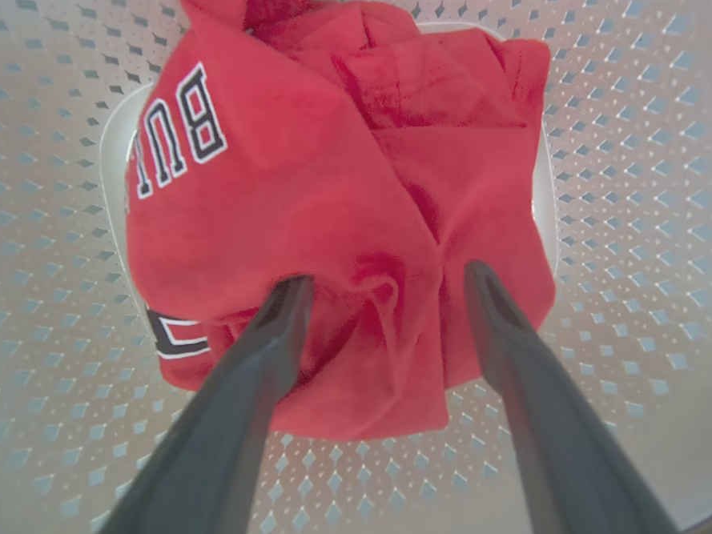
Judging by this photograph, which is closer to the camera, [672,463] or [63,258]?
[672,463]

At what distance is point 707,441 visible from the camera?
130mm

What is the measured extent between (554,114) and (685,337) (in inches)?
5.49

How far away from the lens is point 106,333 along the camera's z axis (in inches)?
7.69

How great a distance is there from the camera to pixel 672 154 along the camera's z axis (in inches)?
6.32

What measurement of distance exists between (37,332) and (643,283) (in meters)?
0.27

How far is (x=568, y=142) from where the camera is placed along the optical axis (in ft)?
0.72

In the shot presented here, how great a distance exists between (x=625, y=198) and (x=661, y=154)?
0.03m

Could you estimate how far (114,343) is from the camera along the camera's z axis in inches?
7.78

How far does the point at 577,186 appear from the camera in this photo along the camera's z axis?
0.731ft

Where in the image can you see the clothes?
[335, 182]

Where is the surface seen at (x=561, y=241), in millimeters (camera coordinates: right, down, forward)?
(130, -16, 240)

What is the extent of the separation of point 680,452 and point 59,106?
0.28m

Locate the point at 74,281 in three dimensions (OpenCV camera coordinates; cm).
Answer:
(-12.4, 0.6, 18.4)

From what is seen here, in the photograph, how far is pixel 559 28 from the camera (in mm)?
185

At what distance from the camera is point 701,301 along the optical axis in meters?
0.15

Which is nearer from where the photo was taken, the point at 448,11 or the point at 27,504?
the point at 27,504
